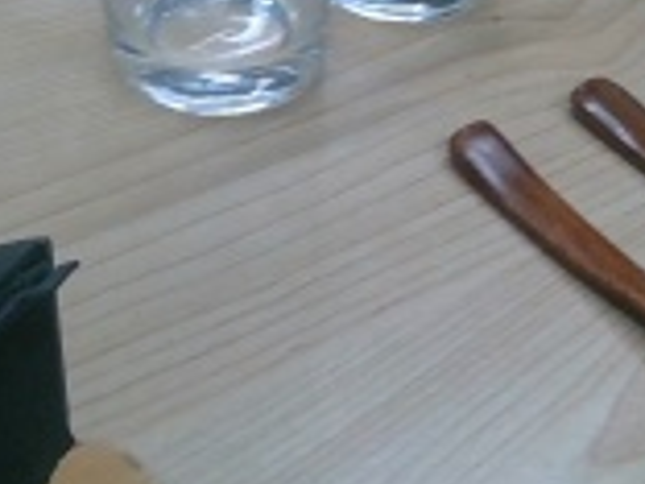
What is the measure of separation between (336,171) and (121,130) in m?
0.062

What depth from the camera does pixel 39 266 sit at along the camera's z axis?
8.6 cm

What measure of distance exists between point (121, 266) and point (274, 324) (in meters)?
0.041

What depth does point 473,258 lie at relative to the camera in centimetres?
23.5

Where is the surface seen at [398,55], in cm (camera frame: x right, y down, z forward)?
(2.5, -6.0, 28.9)

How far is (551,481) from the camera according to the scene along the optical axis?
0.195 metres

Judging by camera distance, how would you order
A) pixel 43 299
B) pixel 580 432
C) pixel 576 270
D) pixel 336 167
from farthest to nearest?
pixel 336 167
pixel 576 270
pixel 580 432
pixel 43 299

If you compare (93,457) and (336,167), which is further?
(336,167)

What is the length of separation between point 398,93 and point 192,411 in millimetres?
126

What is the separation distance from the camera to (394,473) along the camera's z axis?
193 millimetres

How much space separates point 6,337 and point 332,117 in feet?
0.652

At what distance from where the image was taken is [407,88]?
0.279 meters

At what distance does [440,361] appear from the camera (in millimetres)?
213

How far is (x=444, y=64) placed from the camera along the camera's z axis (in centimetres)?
28.9

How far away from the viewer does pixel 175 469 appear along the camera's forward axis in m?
0.189

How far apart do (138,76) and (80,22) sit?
0.142 ft

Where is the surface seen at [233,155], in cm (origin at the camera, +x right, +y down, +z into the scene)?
(-2.5, -2.4, 25.2)

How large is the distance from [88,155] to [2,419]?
0.180 metres

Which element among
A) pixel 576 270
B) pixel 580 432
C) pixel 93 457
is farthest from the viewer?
pixel 576 270

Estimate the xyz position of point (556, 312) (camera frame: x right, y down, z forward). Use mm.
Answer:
(59, 18, 226)

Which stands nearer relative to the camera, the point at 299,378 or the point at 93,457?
the point at 93,457

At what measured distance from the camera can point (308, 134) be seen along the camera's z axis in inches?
10.29

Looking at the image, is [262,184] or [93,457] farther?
[262,184]
